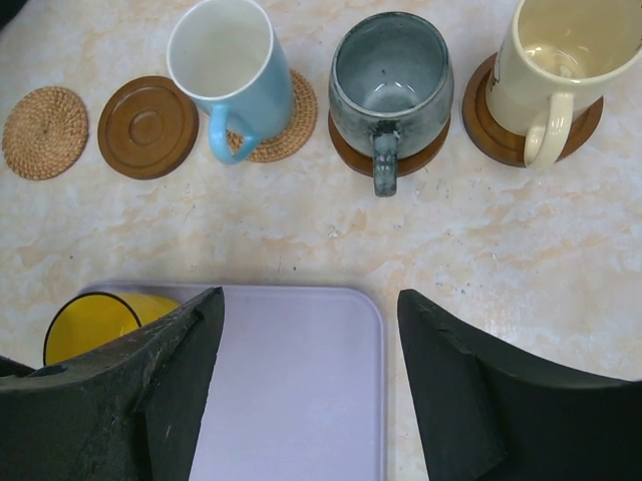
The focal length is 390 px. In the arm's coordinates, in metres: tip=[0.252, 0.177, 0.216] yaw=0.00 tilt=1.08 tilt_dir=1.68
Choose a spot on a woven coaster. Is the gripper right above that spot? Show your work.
Woven coaster: at (45, 132)
Where the gripper would land: (361, 311)
Error right in the picture ~ -0.343 m
Error up in the picture ~ 0.196 m
Picture right, in the arm's axes = (cos(yaw), sin(yaw)) = (cos(0.00), sin(0.00)) = (1.000, 0.000)
Picture up, in the arm's axes = (-sin(yaw), cos(yaw)) = (0.000, 1.000)
Move = error right * picture right + error up * picture up = -0.343 * (1.000, 0.000) + 0.196 * (0.000, 1.000) = (-0.343, 0.196) m
Target = tip + move = (0.252, 0.177) + (-0.343, 0.196) = (-0.091, 0.373) m
Length of the move = sqrt((-0.343)**2 + 0.196**2) = 0.395 m
Lined up (within 0.02 m)? 0.395 >= 0.02, so no
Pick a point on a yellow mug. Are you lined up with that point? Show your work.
Yellow mug: at (94, 318)
Where the gripper would land: (361, 311)
Error right in the picture ~ -0.213 m
Error up in the picture ~ -0.006 m
Picture right, in the arm's axes = (cos(yaw), sin(yaw)) = (cos(0.00), sin(0.00)) = (1.000, 0.000)
Picture up, in the arm's axes = (-sin(yaw), cos(yaw)) = (0.000, 1.000)
Move = error right * picture right + error up * picture up = -0.213 * (1.000, 0.000) + (-0.006) * (0.000, 1.000) = (-0.213, -0.006) m
Target = tip + move = (0.252, 0.177) + (-0.213, -0.006) = (0.039, 0.171) m
Length of the move = sqrt((-0.213)**2 + (-0.006)**2) = 0.213 m
Lined up (within 0.02 m)? 0.213 >= 0.02, so no
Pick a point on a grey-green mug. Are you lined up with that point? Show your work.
Grey-green mug: at (391, 74)
Where the gripper would land: (361, 311)
Error right in the picture ~ 0.034 m
Error up in the picture ~ 0.204 m
Picture right, in the arm's axes = (cos(yaw), sin(yaw)) = (cos(0.00), sin(0.00)) = (1.000, 0.000)
Picture up, in the arm's axes = (-sin(yaw), cos(yaw)) = (0.000, 1.000)
Move = error right * picture right + error up * picture up = 0.034 * (1.000, 0.000) + 0.204 * (0.000, 1.000) = (0.034, 0.204) m
Target = tip + move = (0.252, 0.177) + (0.034, 0.204) = (0.286, 0.381) m
Length of the move = sqrt(0.034**2 + 0.204**2) = 0.207 m
Lined up (within 0.02 m)? 0.207 >= 0.02, so no
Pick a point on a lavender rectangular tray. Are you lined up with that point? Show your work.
Lavender rectangular tray: at (295, 413)
Where the gripper would land: (361, 311)
Error right in the picture ~ -0.059 m
Error up in the picture ~ -0.086 m
Picture right, in the arm's axes = (cos(yaw), sin(yaw)) = (cos(0.00), sin(0.00)) = (1.000, 0.000)
Picture up, in the arm's axes = (-sin(yaw), cos(yaw)) = (0.000, 1.000)
Move = error right * picture right + error up * picture up = -0.059 * (1.000, 0.000) + (-0.086) * (0.000, 1.000) = (-0.059, -0.086) m
Target = tip + move = (0.252, 0.177) + (-0.059, -0.086) = (0.193, 0.091) m
Length of the move = sqrt((-0.059)**2 + (-0.086)**2) = 0.104 m
Lined up (within 0.02 m)? 0.104 >= 0.02, so no
